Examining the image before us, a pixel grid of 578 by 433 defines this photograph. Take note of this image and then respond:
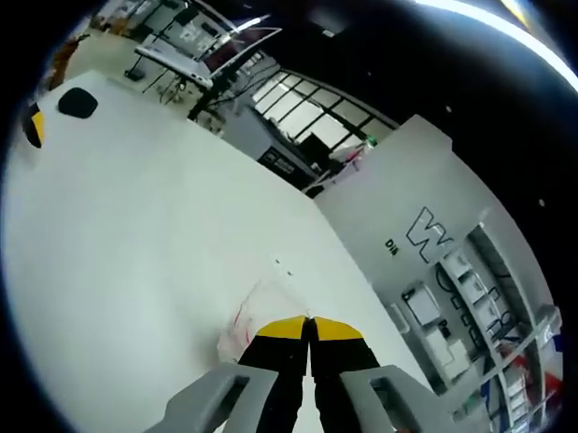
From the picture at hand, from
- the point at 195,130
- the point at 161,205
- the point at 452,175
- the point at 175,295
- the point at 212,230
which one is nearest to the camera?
the point at 175,295

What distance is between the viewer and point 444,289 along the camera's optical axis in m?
1.776

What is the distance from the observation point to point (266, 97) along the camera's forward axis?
5.182m

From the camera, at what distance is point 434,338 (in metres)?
1.345

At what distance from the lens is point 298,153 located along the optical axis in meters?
2.475

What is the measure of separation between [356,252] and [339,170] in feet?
3.728

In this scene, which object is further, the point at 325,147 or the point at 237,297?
the point at 325,147

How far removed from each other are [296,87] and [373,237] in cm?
466.0

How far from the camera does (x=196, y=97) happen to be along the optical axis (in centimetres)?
334.5

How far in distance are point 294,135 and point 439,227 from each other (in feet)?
11.866

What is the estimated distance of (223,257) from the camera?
0.897 feet

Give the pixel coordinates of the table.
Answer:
(133, 237)

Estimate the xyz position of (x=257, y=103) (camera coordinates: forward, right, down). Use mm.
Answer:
(5326, -1038, -3513)

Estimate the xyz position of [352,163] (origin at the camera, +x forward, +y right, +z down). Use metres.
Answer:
(2.509, 0.849, -0.725)

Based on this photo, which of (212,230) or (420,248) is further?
(420,248)

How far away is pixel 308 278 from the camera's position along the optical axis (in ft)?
1.393

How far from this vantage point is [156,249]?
0.188 meters

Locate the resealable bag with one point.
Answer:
(258, 316)

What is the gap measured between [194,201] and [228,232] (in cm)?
8.0
